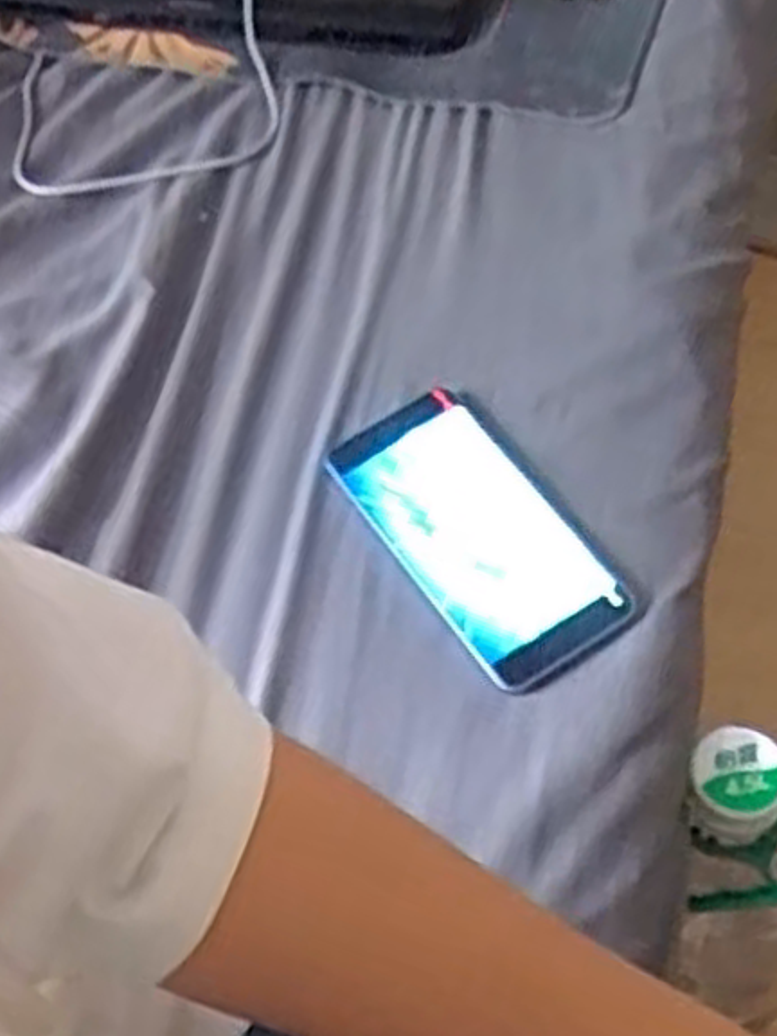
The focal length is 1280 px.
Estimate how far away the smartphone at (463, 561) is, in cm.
63.6
